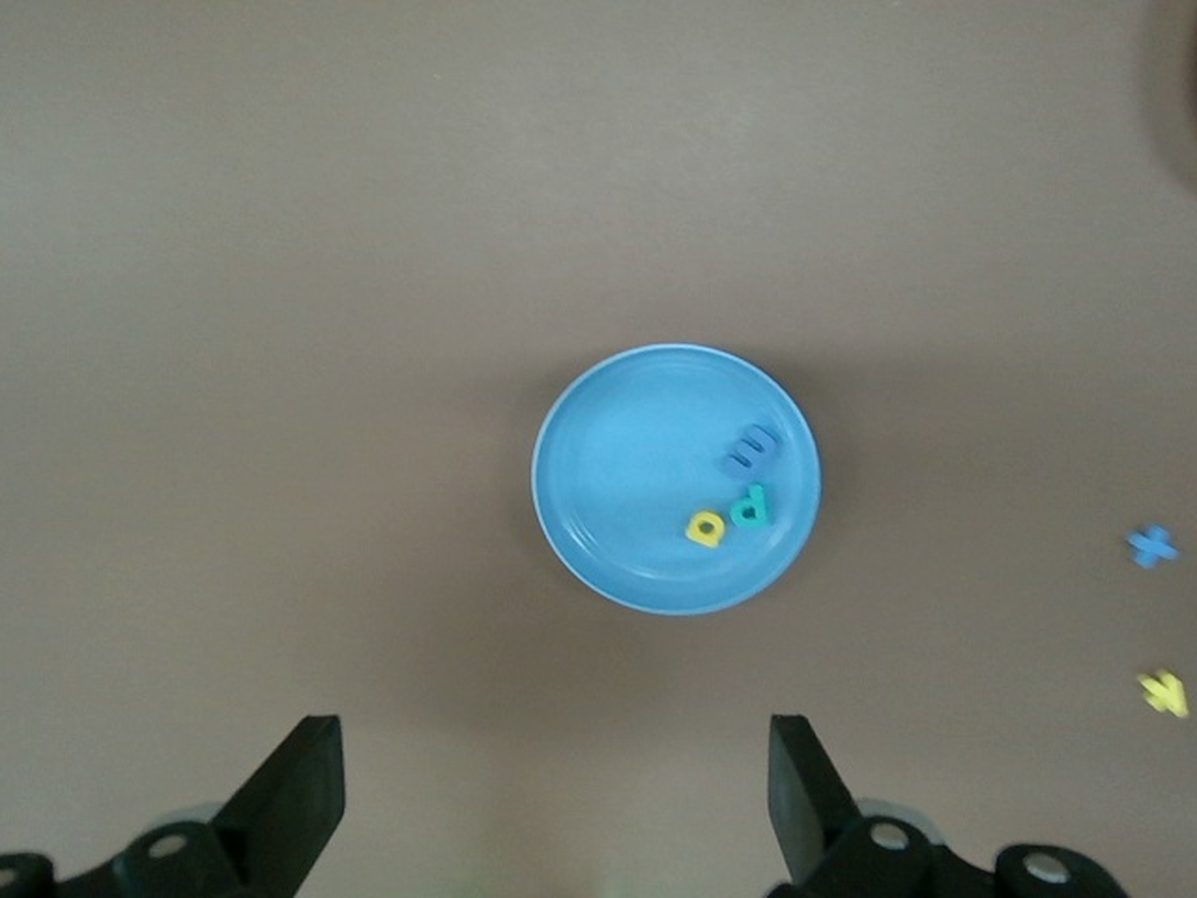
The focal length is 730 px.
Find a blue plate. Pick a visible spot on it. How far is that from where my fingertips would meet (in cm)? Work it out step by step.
Where the fingertips would meet: pixel (558, 731), depth ≈ 16.4 cm
Blue plate: pixel (638, 440), depth ≈ 51.2 cm
Forward = object depth − fingertip depth = 51.2 − 16.4 = 34.8 cm
Right of the fingertips ≈ 3.5 cm
Down from the fingertips ≈ -7.4 cm
Total distance = √(forward² + right² + down²) = √(34.8² + 3.5² + (-7.4)²) = 35.7 cm
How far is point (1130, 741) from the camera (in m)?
0.547
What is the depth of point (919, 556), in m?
0.522
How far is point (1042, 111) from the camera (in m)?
0.434
